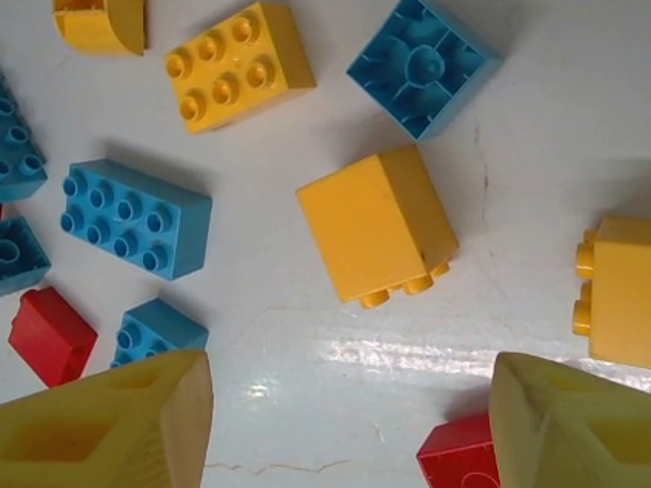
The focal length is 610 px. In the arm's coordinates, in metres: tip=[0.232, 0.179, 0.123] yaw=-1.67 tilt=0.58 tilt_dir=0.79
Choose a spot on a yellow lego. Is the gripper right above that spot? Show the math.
Yellow lego: at (374, 214)
Going straight down, the gripper lands at: (509, 235)
Offset right in the image ≈ -0.033 m
Offset up in the image ≈ 0.010 m
Image right, in the arm's axes = (cos(yaw), sin(yaw)) = (cos(-1.67), sin(-1.67)) = (-0.099, -0.995)
Image up, in the arm's axes = (-sin(yaw), cos(yaw)) = (0.995, -0.099)
Move = offset right × image right + offset up × image up = -0.033 × (-0.099, -0.995) + 0.010 × (0.995, -0.099) = (0.013, 0.032) m
New position = tip + move = (0.232, 0.179) + (0.013, 0.032) = (0.245, 0.211) m
Length of the move = √(0.013² + 0.032²) = 0.035 m
Lined up (within 0.02 m)? 0.035 ≥ 0.02, so no
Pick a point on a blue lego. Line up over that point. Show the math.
Blue lego: at (423, 65)
Going straight down, the gripper lands at: (509, 235)
Offset right in the image ≈ -0.025 m
Offset up in the image ≈ 0.054 m
Image right, in the arm's axes = (cos(yaw), sin(yaw)) = (cos(-1.67), sin(-1.67)) = (-0.099, -0.995)
Image up, in the arm's axes = (-sin(yaw), cos(yaw)) = (0.995, -0.099)
Move = offset right × image right + offset up × image up = -0.025 × (-0.099, -0.995) + 0.054 × (0.995, -0.099) = (0.056, 0.020) m
New position = tip + move = (0.232, 0.179) + (0.056, 0.020) = (0.288, 0.199) m
Length of the move = √(0.056² + 0.020²) = 0.059 m
Already lined up (within 0.02 m)? 0.059 ≥ 0.02, so no
